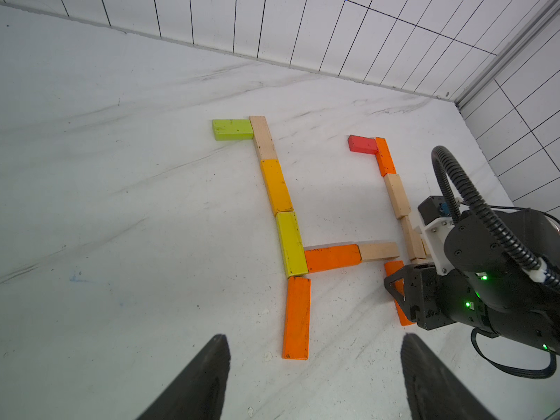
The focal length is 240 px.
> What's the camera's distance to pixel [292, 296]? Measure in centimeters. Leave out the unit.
30.1
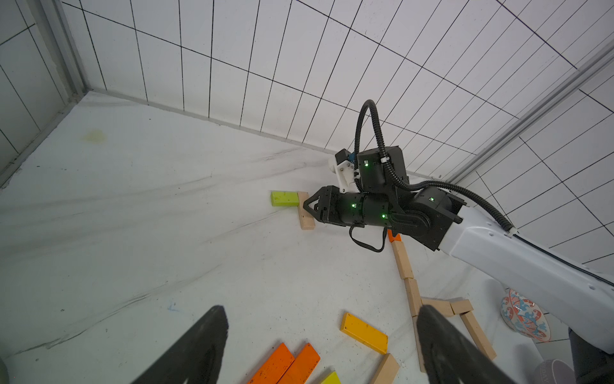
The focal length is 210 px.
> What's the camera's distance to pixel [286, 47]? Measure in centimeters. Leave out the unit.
47.1
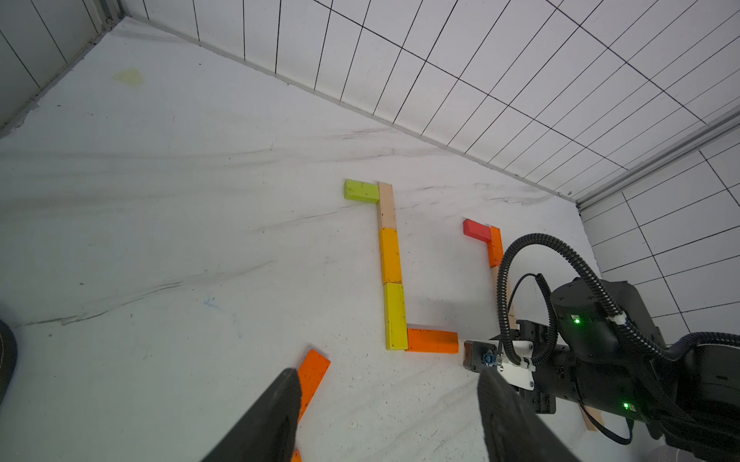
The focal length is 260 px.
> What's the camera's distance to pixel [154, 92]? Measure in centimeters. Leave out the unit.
38.1
